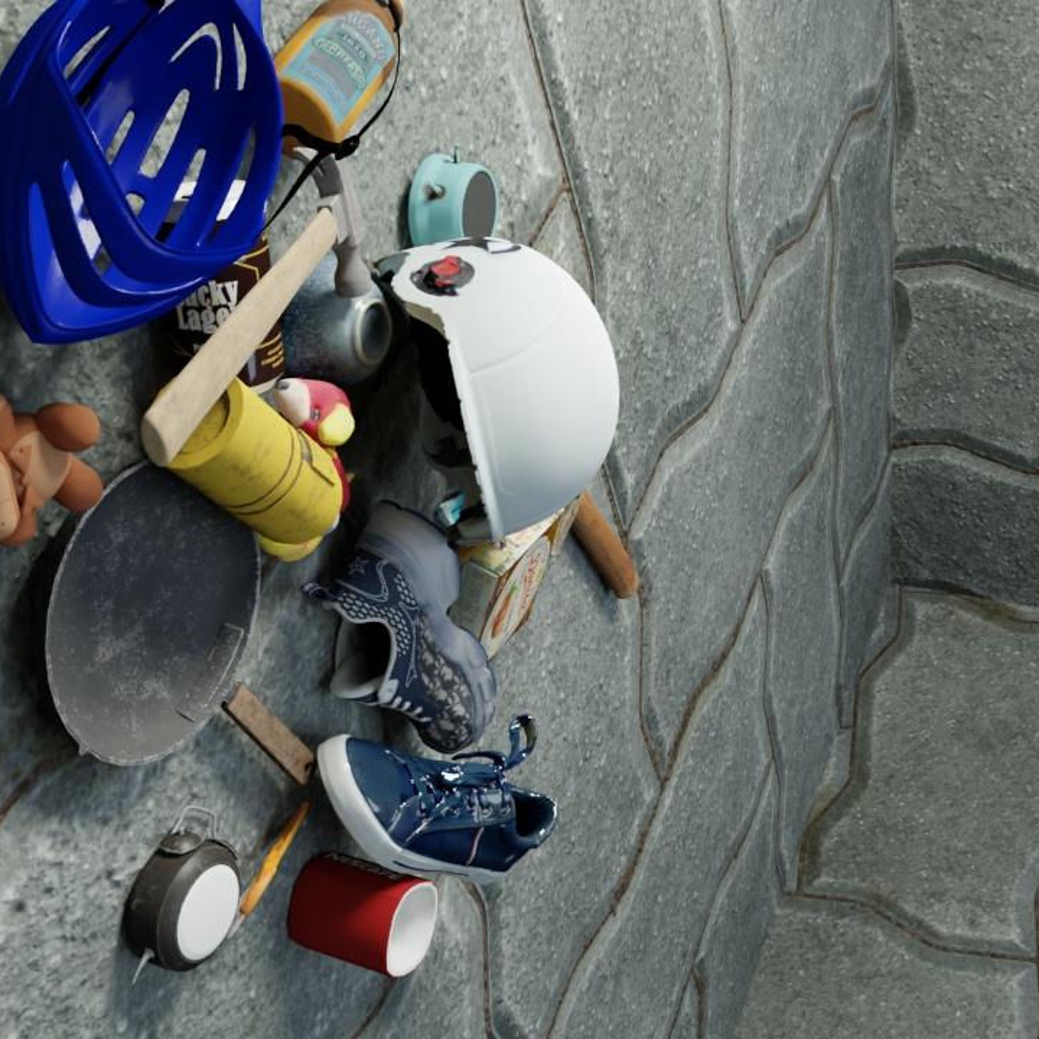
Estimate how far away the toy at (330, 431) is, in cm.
98.0
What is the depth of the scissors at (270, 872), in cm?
103.9
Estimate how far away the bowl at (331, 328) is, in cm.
99.8
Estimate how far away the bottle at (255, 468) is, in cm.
86.3
